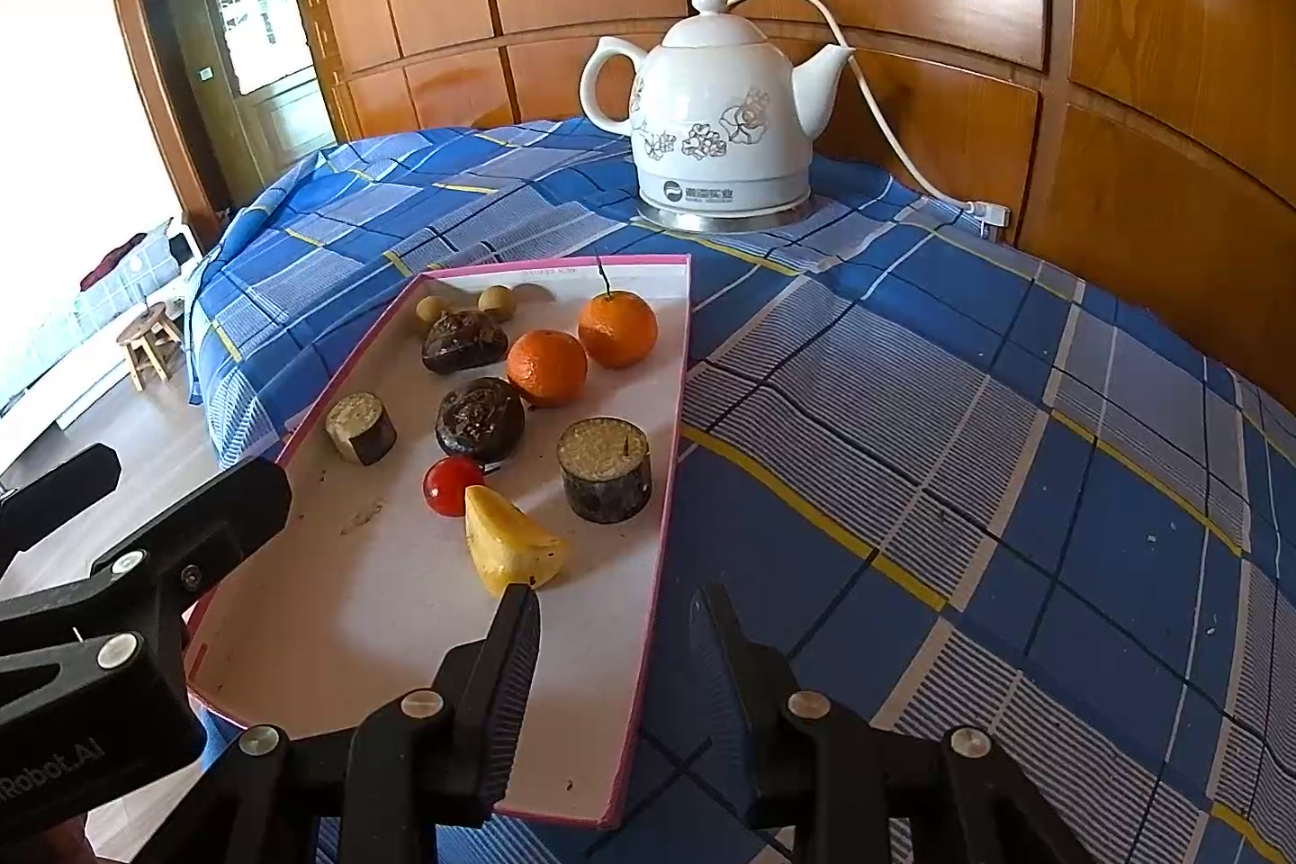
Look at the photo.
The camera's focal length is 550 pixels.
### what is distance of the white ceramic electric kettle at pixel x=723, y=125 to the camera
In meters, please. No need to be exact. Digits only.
0.34

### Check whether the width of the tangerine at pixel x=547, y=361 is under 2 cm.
No.

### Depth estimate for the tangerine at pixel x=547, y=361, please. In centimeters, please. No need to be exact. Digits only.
26

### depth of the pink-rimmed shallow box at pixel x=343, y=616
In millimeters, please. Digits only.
205

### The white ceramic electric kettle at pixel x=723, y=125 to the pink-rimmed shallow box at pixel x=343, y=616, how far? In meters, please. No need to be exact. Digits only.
0.38

